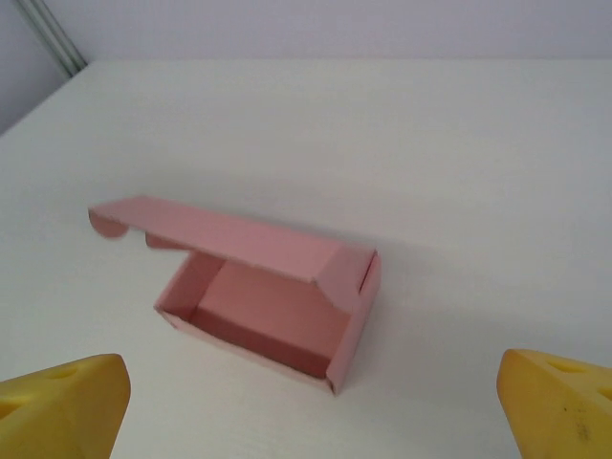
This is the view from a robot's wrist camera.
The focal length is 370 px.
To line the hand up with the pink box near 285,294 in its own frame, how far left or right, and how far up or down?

2.1 centimetres to the left, 12.2 centimetres down

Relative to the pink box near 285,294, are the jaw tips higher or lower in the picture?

lower

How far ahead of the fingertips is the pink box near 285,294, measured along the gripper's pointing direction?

20.0 centimetres

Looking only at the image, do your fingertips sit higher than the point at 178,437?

yes

